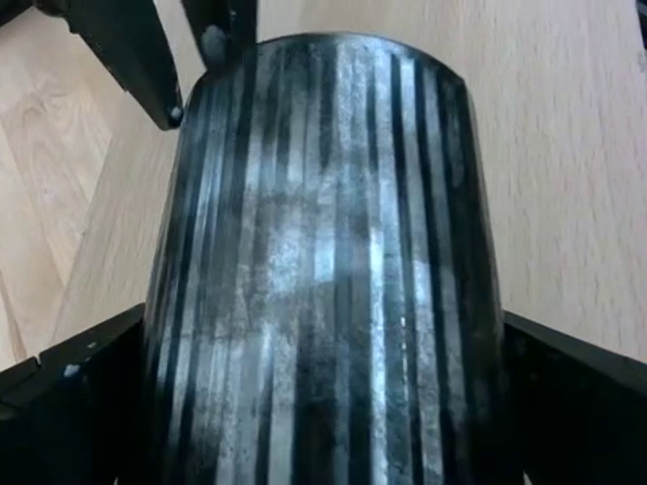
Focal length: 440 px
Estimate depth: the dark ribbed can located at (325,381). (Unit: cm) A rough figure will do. The camera is 6 cm from the dark ribbed can located at (325,381).
